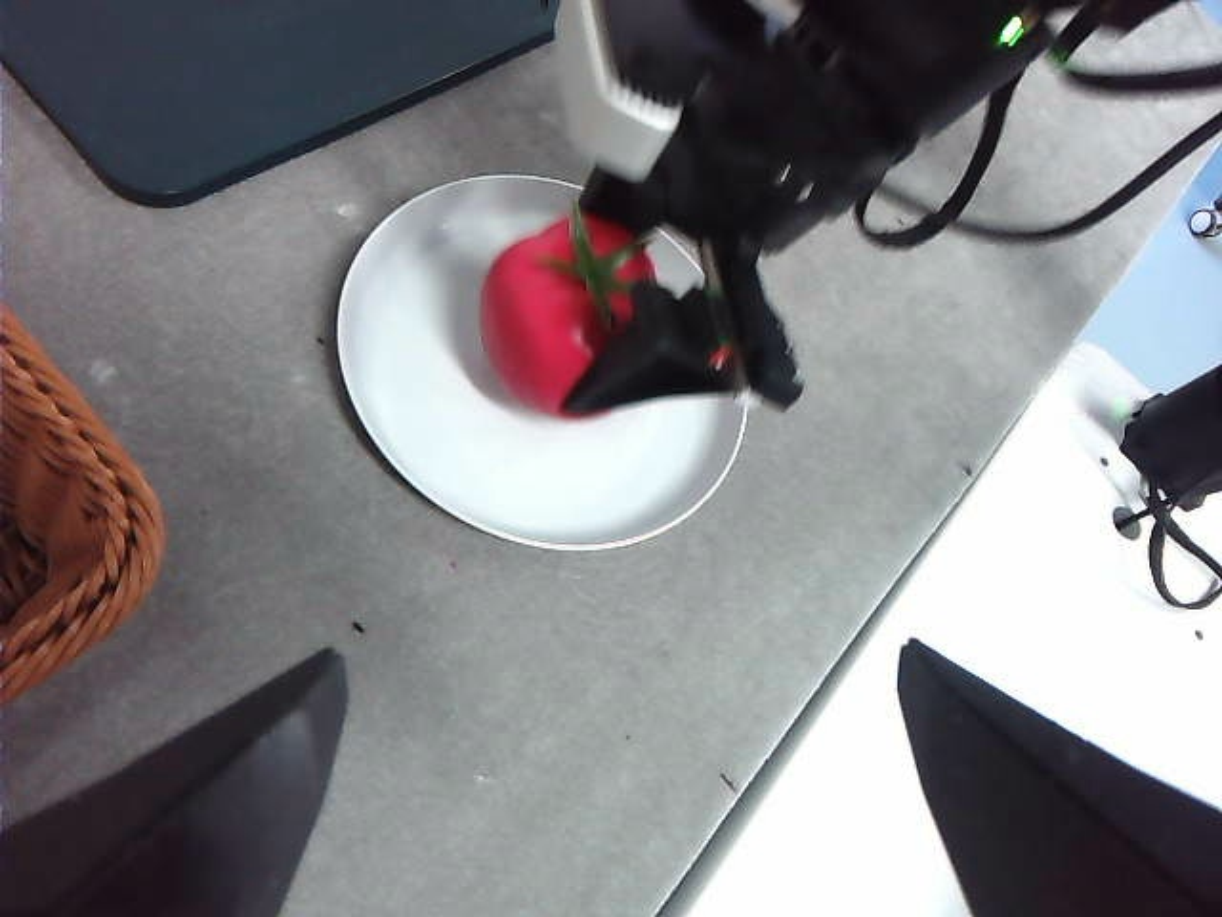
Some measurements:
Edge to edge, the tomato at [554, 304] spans 5.7 centimeters.
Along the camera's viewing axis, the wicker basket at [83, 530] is 25.8 centimeters out.
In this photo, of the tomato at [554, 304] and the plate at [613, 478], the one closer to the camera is the tomato.
